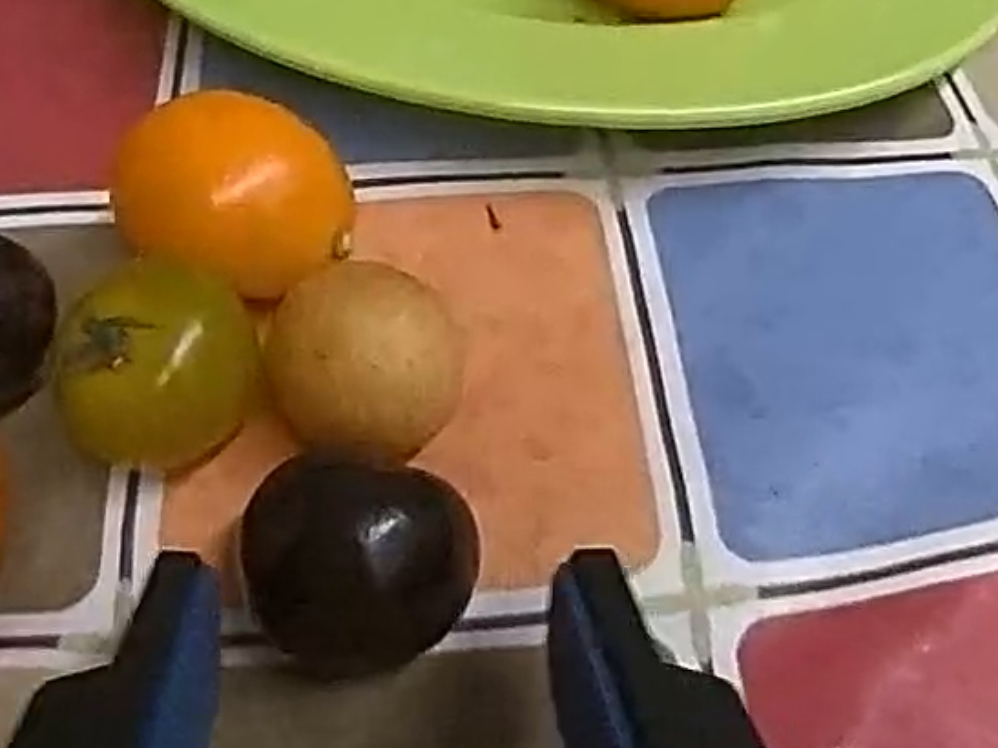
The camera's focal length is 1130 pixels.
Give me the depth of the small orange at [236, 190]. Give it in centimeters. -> Approximately 15.6 centimeters
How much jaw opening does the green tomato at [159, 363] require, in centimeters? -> Approximately 2.8 centimeters
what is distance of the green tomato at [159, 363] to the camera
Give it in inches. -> Approximately 5.5 inches
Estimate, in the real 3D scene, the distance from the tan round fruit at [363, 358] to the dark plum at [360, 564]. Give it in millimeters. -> Approximately 29 millimeters
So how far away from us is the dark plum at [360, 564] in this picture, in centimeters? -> Approximately 12.6 centimeters
